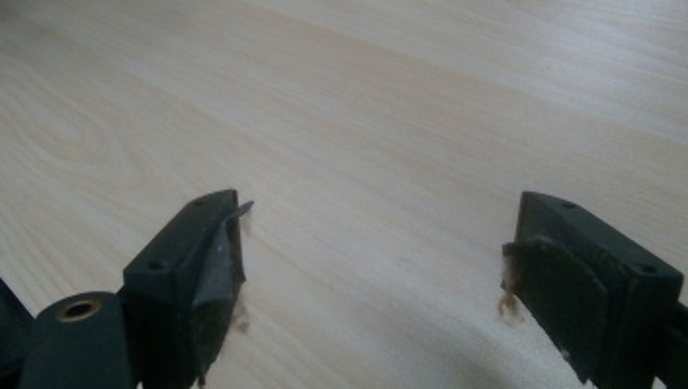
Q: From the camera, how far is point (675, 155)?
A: Depth: 15.7 centimetres.
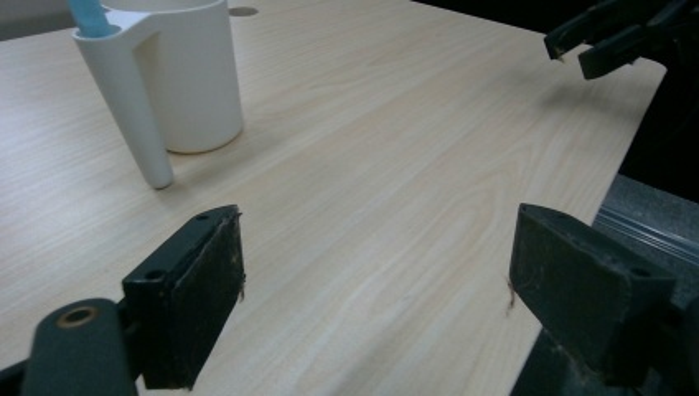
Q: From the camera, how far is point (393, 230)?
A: Depth: 21.6 centimetres.
